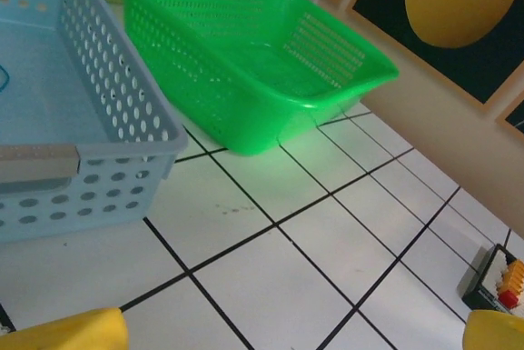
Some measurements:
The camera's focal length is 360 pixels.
how much distance between gripper fingers and the light blue basket located at 64,155
A rough figure will do. Don't use digits.

fourteen centimetres

